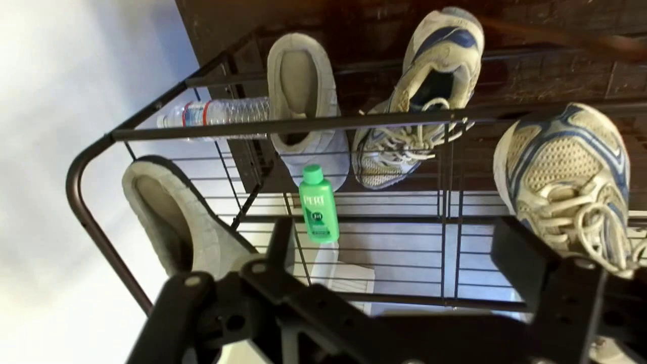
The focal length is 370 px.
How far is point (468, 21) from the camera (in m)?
0.417
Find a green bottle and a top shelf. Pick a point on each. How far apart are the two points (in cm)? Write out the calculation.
Green bottle: at (321, 212), depth ≈ 42.7 cm
Top shelf: at (384, 119), depth ≈ 36.7 cm
Gap in the image plane ≈ 11.5 cm
Depth gap = 42.7 − 36.7 = 6.0 cm
Total distance = √(gap in the image plane² + depth gap²) = √(11.5² + 6.0²) = 13.0 cm
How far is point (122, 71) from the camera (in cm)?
84.5
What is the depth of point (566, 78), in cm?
60.4
